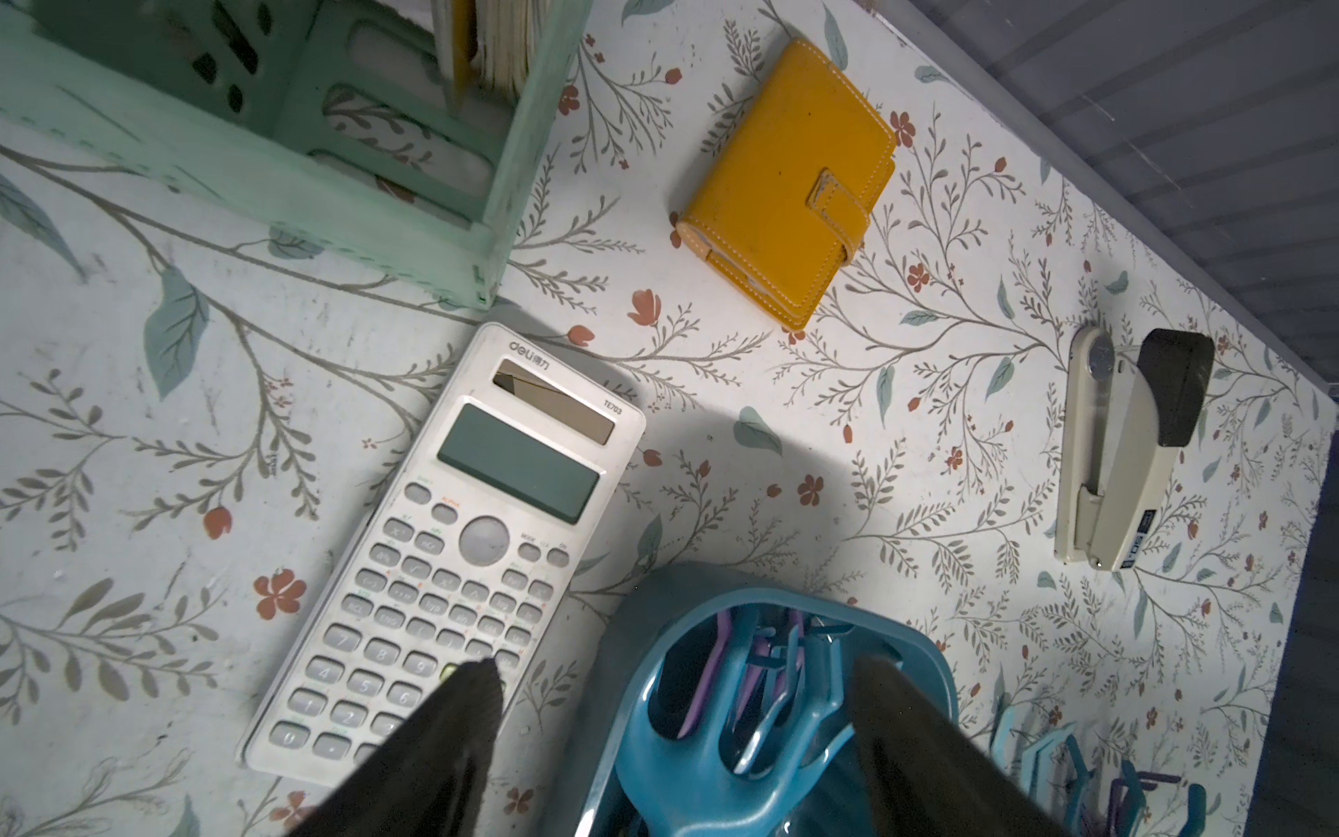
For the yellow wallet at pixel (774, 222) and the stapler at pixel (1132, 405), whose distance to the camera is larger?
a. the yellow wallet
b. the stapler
b.
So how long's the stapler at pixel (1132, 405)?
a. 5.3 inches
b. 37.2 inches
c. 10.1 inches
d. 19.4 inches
a.
